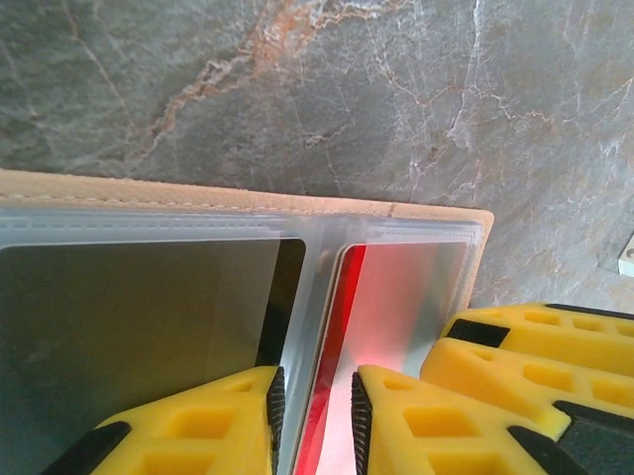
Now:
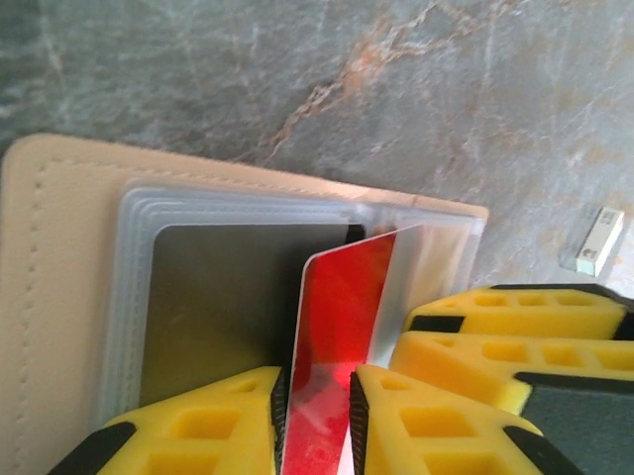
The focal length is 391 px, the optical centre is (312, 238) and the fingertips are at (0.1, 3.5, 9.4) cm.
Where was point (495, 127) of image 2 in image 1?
[495, 109]
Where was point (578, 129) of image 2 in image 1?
[614, 110]
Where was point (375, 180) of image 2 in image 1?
[319, 177]
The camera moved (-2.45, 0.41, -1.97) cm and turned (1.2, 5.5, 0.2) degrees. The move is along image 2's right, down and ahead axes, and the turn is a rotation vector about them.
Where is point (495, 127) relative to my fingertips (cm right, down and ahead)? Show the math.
Match in image 1: (495, 109)
Lens distortion: small
Without the rotation = (495, 109) rotated by (-1.2, -5.5, -0.2) degrees = (450, 122)
Disparity in x = 450 - 495 = -45 px
Pixels from centre = 450 - 312 = 138 px
Depth = (focal length * move right - pixels from centre * move ahead) / disparity = (391 * (-2.45) - 138 * (-1.97)) / (-45) = (-957.95 - (-271.86)) / (-45) = -686.09 / (-45) = 15.2 cm
Right of the camera = (x - centre x) * depth / focal length = (495 - 312) * 15.2 / 391 = 7.1 cm
Down from the camera = (y - centre y) * depth / focal length = (127 - 238) * 15.2 / 391 = -4.3 cm
From the fingertips = (right, down, depth) - fingertips = (7.1, -4.3, 15.2) - (0.1, 3.5, 9.4) = (7.0, -7.8, 5.8) cm
Between the fingers? no
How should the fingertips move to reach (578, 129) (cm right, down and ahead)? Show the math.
Match in image 1: (614, 110)
Lens distortion: small
Without the rotation = (614, 110) rotated by (-1.2, -5.5, -0.2) degrees = (556, 126)
Disparity in x = 556 - 578 = -22 px
Pixels from centre = 556 - 312 = 244 px
Depth = (focal length * move right - pixels from centre * move ahead) / disparity = (391 * (-2.45) - 244 * (-1.97)) / (-22) = (-957.95 - (-480.68)) / (-22) = -477.27 / (-22) = 21.7 cm
Right of the camera ~ 14.9 cm
Down from the camera ~ -6.2 cm
From the fingertips = (right, down, depth) - fingertips = (14.9, -6.2, 21.7) - (0.1, 3.5, 9.4) = (14.8, -9.7, 12.3) cm
Between the fingers? no
